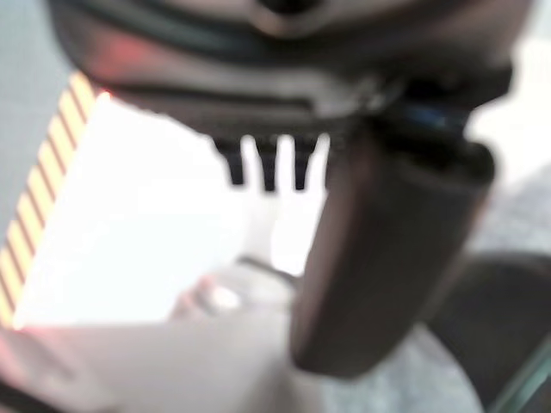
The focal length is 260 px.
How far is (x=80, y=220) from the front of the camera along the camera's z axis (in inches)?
20.03

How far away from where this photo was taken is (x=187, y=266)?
49.0cm

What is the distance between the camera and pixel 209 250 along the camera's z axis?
19.35 inches

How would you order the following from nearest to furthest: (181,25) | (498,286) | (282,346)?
(181,25), (282,346), (498,286)

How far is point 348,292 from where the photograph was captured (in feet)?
0.212

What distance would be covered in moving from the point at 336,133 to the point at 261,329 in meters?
0.134

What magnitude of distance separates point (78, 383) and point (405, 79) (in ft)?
0.433

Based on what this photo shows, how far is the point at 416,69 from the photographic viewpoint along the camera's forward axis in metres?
0.045

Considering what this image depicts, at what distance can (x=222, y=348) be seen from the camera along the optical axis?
0.132 meters

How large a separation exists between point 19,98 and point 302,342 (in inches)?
30.87

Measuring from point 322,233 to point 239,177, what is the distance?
0.110 m

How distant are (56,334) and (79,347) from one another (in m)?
0.014

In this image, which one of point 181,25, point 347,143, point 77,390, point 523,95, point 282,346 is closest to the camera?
point 181,25

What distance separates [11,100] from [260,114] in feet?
2.577

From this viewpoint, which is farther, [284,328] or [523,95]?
[523,95]

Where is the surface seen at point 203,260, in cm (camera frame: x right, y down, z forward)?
(-16.0, 8.2, 49.0)

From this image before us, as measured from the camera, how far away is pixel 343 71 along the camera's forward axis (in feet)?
0.145

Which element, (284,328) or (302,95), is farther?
(284,328)

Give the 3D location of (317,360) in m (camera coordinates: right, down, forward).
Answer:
(0.009, 0.047, 0.084)

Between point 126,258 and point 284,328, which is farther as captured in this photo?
point 126,258

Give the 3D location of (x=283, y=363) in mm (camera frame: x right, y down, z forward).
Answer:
(-2, 79, 140)

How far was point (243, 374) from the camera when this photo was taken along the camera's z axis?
0.122 meters

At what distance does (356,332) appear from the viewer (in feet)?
0.234
